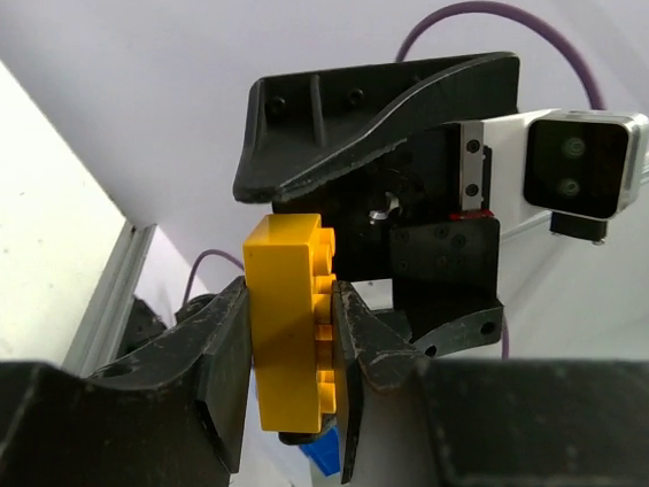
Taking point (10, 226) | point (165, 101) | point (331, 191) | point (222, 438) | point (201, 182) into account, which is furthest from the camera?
point (201, 182)

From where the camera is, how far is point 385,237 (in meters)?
0.21

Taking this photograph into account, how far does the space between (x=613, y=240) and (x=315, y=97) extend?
944mm

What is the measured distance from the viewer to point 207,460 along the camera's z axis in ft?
0.27

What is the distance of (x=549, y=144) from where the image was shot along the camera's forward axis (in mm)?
204

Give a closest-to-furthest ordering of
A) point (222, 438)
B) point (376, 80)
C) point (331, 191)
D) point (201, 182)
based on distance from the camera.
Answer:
point (222, 438)
point (376, 80)
point (331, 191)
point (201, 182)

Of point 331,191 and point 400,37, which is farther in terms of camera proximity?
point 400,37

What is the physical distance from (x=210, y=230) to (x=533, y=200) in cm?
62.4

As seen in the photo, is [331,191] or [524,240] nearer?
[331,191]

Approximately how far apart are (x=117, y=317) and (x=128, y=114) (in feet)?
0.99

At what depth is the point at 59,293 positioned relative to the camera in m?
0.46

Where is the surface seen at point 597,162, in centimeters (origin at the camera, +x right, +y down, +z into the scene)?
(11.5, -3.4, 19.2)

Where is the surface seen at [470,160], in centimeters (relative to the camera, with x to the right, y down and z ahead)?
(6.4, -3.7, 20.1)

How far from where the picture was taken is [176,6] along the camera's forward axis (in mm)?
579

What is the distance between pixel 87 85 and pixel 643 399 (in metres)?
0.71

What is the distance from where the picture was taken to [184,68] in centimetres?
62.0

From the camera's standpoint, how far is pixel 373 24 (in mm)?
636

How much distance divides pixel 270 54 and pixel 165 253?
354mm

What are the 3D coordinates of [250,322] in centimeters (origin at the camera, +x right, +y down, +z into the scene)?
(-2.1, 2.3, 13.1)

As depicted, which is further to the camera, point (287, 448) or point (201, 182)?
point (287, 448)

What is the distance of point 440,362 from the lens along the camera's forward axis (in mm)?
38

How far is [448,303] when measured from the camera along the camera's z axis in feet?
0.69

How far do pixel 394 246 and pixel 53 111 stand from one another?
0.61 metres
